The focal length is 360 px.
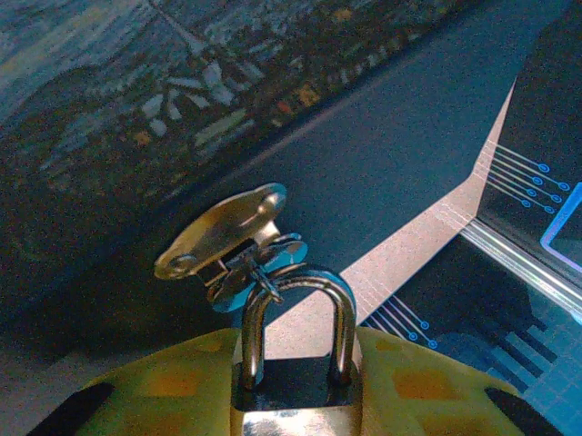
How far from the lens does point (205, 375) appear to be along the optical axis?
67 millimetres

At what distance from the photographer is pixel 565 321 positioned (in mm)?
726

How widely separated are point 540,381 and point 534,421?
831 mm

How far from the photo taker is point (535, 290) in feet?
2.526

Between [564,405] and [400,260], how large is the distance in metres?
0.403

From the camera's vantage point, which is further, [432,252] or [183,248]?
[432,252]

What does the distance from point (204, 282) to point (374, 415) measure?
0.135 feet

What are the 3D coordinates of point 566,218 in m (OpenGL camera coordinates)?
(0.493, -0.002, -0.625)

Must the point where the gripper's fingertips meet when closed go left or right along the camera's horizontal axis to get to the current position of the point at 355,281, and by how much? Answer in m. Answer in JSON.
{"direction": "right", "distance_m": 0.111}

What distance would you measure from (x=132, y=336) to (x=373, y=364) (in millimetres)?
50

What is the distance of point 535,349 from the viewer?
717 mm

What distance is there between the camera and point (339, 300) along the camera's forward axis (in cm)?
7.7

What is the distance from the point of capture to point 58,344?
6.5 centimetres

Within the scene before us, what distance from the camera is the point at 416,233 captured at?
0.662 meters

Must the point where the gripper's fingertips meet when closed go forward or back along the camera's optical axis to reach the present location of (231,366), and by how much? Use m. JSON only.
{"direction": "back", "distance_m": 0.021}

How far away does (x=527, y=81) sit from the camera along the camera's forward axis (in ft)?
1.682

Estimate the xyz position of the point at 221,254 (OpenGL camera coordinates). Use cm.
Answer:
(-1.4, -0.7, -7.0)

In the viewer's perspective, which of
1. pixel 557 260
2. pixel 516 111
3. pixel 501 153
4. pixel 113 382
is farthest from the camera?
pixel 557 260

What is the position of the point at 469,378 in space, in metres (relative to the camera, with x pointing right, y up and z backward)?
(0.033, -0.030, -0.065)

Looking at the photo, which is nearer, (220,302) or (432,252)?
(220,302)

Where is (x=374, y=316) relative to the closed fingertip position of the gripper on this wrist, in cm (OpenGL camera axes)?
(19.6, -20.0, -74.4)

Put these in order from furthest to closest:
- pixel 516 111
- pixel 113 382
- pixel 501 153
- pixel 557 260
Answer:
pixel 557 260 → pixel 501 153 → pixel 516 111 → pixel 113 382

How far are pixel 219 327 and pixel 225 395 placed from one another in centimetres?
2.5

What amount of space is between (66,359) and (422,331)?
0.833 meters

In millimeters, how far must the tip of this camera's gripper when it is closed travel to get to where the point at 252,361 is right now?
20

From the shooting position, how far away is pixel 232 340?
0.081 metres

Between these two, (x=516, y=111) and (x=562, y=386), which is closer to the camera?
(x=516, y=111)
